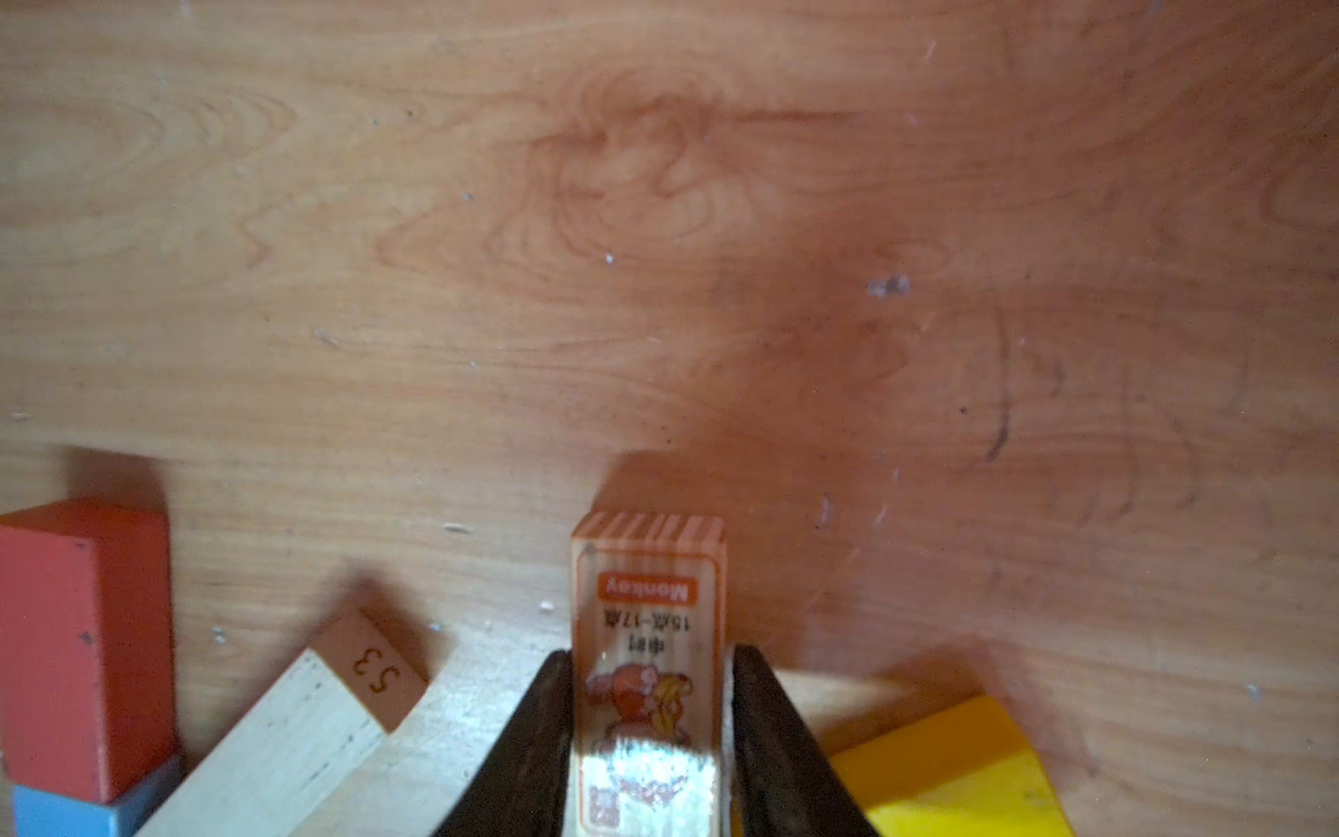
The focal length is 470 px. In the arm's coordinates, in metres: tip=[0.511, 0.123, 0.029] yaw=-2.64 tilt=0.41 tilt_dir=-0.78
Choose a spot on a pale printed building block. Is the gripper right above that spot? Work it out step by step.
Pale printed building block: at (647, 616)
Where the gripper would land: (658, 675)
Offset right in the picture ≈ -0.002 m
Offset up in the picture ≈ 0.016 m
Picture right, in the arm's axes = (cos(yaw), sin(yaw)) = (cos(-2.64), sin(-2.64)) = (-0.877, -0.481)
Picture up, in the arm's axes = (-sin(yaw), cos(yaw)) = (0.481, -0.877)
Move = offset right × picture right + offset up × picture up = -0.002 × (-0.877, -0.481) + 0.016 × (0.481, -0.877) = (0.009, -0.013) m
Target = tip + move = (0.511, 0.123) + (0.009, -0.013) = (0.520, 0.110) m
Distance to move = √(0.009² + (-0.013)²) = 0.016 m
Lined up (within 0.02 m)? 0.016 < 0.02, so yes
